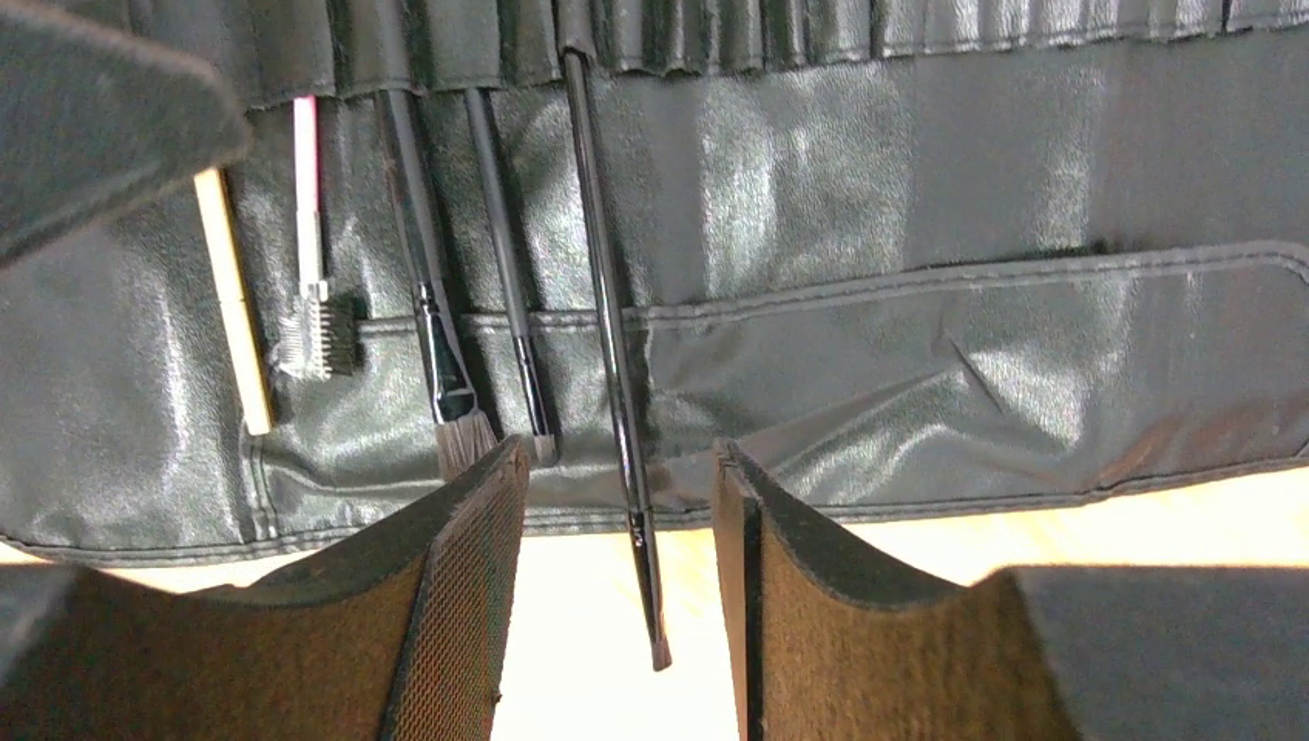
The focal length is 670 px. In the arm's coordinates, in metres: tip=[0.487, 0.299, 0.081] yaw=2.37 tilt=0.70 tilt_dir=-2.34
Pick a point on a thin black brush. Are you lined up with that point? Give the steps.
Thin black brush: at (474, 96)
Going straight down, the gripper lands at: (629, 405)
Offset right in the picture ~ -0.042 m
Offset up in the picture ~ 0.086 m
Picture right, in the arm's axes = (cos(yaw), sin(yaw)) = (cos(2.37), sin(2.37)) = (-0.717, 0.697)
Picture up, in the arm's axes = (-sin(yaw), cos(yaw)) = (-0.697, -0.717)
Move = offset right * picture right + offset up * picture up = -0.042 * (-0.717, 0.697) + 0.086 * (-0.697, -0.717) = (-0.030, -0.091) m
Goal = tip + move = (0.487, 0.299) + (-0.030, -0.091) = (0.457, 0.208) m
Length of the move = sqrt((-0.030)**2 + (-0.091)**2) = 0.096 m
Lined up (within 0.02 m)? 0.096 >= 0.02, so no
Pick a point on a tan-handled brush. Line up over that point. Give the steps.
Tan-handled brush: at (210, 193)
Going straight down, the gripper lands at: (629, 405)
Offset right in the picture ~ -0.119 m
Offset up in the picture ~ 0.061 m
Picture right, in the arm's axes = (cos(yaw), sin(yaw)) = (cos(2.37), sin(2.37)) = (-0.717, 0.697)
Picture up, in the arm's axes = (-sin(yaw), cos(yaw)) = (-0.697, -0.717)
Move = offset right * picture right + offset up * picture up = -0.119 * (-0.717, 0.697) + 0.061 * (-0.697, -0.717) = (0.043, -0.127) m
Goal = tip + move = (0.487, 0.299) + (0.043, -0.127) = (0.530, 0.172) m
Length of the move = sqrt(0.043**2 + (-0.127)**2) = 0.134 m
Lined up before the move (within 0.02 m)? 0.134 >= 0.02, so no
